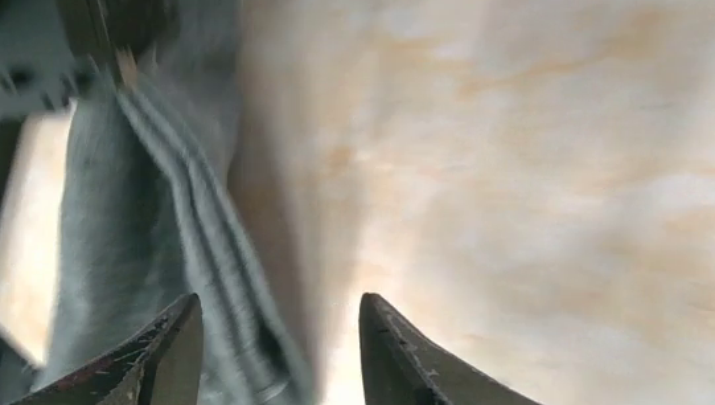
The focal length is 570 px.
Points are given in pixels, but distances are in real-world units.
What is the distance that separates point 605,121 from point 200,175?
0.145 m

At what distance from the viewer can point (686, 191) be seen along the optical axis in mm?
176

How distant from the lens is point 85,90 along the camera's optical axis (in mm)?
145

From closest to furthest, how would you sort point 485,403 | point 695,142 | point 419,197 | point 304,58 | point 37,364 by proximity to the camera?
point 485,403 → point 695,142 → point 419,197 → point 304,58 → point 37,364

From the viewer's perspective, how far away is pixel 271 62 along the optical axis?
255mm

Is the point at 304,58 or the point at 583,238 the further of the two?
the point at 304,58

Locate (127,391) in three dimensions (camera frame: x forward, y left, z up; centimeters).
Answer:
(8.0, 3.4, -2.8)

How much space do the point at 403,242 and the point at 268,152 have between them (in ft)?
0.252

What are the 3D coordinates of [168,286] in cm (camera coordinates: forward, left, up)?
(27.1, 9.3, -4.1)

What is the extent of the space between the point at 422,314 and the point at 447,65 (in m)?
0.092

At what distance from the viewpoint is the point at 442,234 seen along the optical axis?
0.707ft

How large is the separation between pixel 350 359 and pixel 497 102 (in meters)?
0.117

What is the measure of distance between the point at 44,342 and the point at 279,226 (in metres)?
0.226

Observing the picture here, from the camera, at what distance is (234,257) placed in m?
0.231

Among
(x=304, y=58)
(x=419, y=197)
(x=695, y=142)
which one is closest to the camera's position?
(x=695, y=142)

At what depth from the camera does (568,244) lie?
0.632ft

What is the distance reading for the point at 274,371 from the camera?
0.783ft

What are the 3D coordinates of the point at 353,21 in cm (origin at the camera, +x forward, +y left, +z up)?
(23.3, 0.2, 7.2)

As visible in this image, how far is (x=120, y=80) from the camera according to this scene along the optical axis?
5.83 inches

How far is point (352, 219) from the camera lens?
235 millimetres

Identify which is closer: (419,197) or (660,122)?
(660,122)

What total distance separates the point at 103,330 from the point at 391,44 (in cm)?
19.1

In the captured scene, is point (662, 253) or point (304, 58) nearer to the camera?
point (662, 253)
